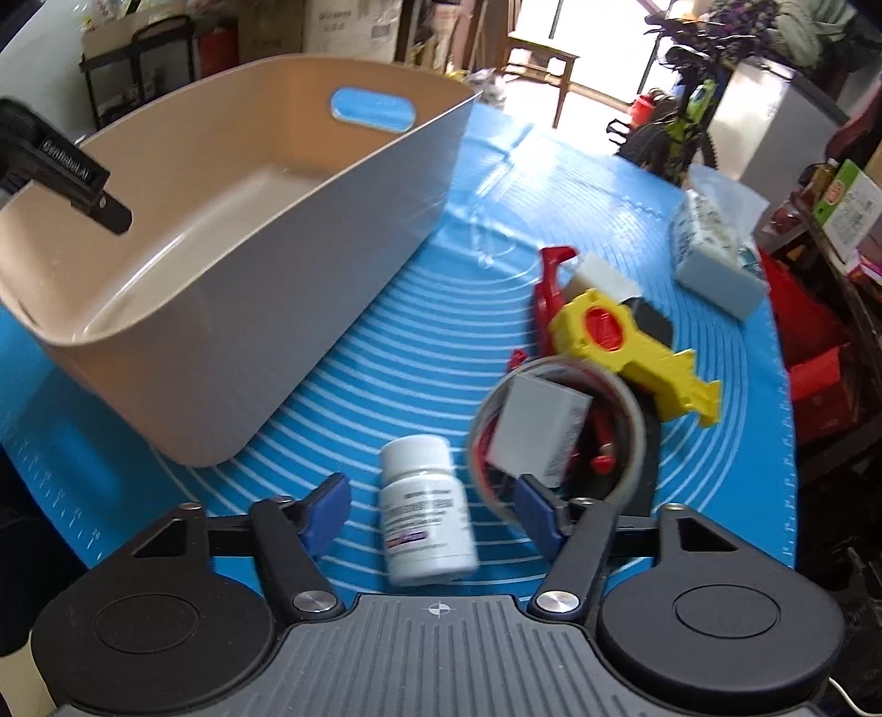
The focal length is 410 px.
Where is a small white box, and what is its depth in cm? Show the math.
Location: (540, 424)
Edges: (499, 417), (575, 443)
Size in the image = sqrt((575 - 499)^2 + (443 - 417)^2) = 80 px
Physical size ≈ 3.8 cm
Distance = focal length * physical size / size in the image = 410 * 3.8 / 80 = 19.5 cm
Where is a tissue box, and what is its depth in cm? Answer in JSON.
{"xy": [718, 267], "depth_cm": 30.3}
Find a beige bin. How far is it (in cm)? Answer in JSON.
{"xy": [249, 255], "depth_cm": 11.7}
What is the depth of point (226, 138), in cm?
26.8
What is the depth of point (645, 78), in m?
2.06
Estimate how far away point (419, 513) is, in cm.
15.8
